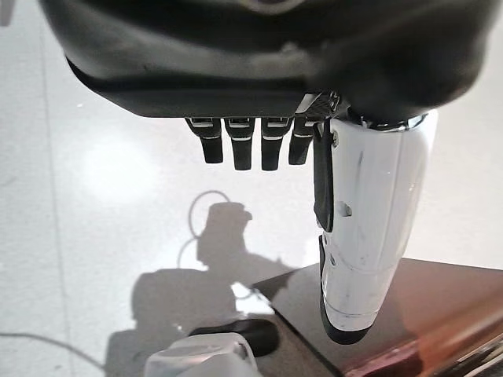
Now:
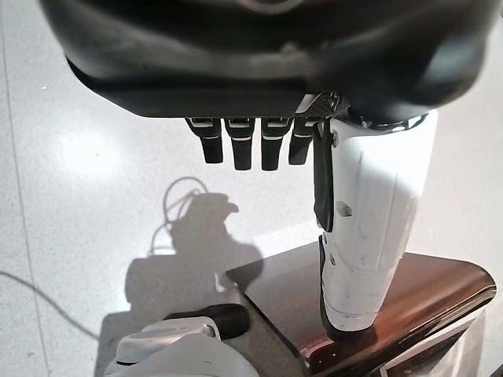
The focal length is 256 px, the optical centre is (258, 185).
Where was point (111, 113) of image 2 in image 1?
[140, 127]
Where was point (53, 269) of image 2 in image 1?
[83, 279]
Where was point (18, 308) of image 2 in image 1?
[48, 319]
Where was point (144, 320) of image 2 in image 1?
[170, 335]
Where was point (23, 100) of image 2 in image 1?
[60, 117]
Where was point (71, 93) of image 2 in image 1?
[104, 110]
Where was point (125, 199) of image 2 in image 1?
[153, 210]
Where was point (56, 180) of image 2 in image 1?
[88, 192]
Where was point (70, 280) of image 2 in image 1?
[99, 291]
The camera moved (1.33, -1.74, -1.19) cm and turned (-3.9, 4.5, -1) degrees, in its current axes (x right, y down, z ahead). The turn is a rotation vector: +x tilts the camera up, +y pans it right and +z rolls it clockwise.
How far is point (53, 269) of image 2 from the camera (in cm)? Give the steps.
Same point in image 1: (83, 279)
Lens distortion: small
Without the rotation = (83, 279) rotated by (3.9, -4.5, 1) degrees = (55, 261)
Parallax in y = 261 − 269 = -8 px, too small to triangulate
Estimated depth ≈ 48.3 cm
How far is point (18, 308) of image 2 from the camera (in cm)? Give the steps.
Same point in image 1: (48, 319)
Lens distortion: small
Without the rotation = (48, 319) rotated by (3.9, -4.5, 1) degrees = (18, 302)
Parallax in y = 302 − 308 = -6 px, too small to triangulate
Estimated depth ≈ 45.8 cm
